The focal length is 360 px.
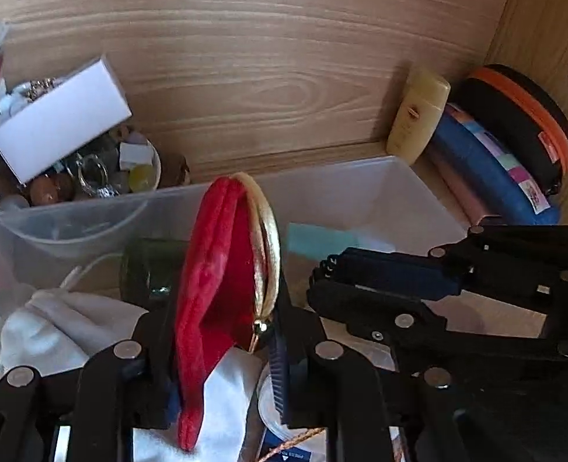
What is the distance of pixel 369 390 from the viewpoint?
71 millimetres

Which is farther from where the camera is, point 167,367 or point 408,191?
point 408,191

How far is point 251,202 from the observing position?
97 mm

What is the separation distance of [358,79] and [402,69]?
0.06 metres

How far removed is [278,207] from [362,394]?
151mm

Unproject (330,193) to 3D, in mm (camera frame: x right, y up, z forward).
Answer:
(29, 23, 225)

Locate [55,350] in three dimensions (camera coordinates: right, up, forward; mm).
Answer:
(-69, -40, 92)

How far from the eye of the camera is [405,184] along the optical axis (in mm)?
231

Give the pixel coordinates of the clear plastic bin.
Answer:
(349, 181)

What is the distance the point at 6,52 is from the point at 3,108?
52 millimetres

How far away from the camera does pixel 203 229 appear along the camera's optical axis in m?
0.09

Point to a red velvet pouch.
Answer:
(217, 281)

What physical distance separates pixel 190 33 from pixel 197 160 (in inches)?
4.40

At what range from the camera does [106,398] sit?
62 millimetres

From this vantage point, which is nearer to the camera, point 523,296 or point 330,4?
point 523,296

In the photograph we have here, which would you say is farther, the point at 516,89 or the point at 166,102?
the point at 516,89

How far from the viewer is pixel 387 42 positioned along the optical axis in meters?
0.30

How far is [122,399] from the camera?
6.4 cm

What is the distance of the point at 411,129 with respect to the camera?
341 millimetres
